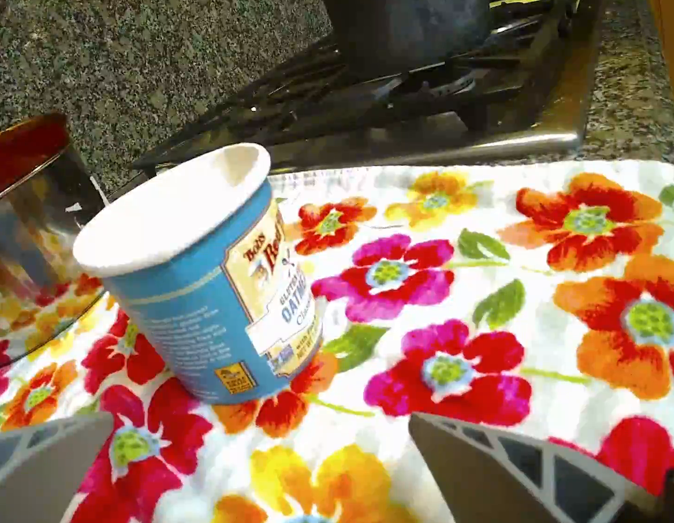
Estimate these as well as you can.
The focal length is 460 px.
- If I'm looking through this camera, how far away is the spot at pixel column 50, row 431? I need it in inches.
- Maybe 3.3in.
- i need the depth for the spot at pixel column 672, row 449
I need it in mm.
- Roughly 119mm.
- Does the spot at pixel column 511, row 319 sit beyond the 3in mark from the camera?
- yes
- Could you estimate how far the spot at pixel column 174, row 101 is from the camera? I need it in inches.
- Maybe 27.2in.
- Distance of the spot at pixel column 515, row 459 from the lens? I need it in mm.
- That's 83mm.
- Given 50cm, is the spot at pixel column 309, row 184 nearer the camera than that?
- yes
